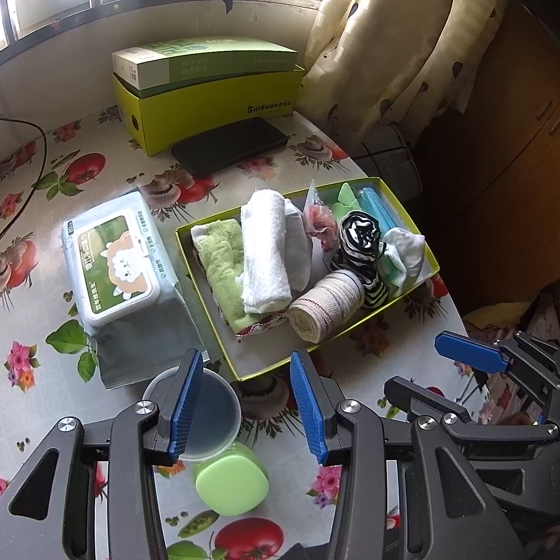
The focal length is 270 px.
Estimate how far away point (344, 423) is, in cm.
7.3
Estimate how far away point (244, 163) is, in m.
0.336
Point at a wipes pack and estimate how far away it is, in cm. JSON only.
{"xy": [117, 262], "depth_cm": 19.2}
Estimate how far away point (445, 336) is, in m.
0.146
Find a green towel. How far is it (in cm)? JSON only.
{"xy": [220, 262], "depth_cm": 22.9}
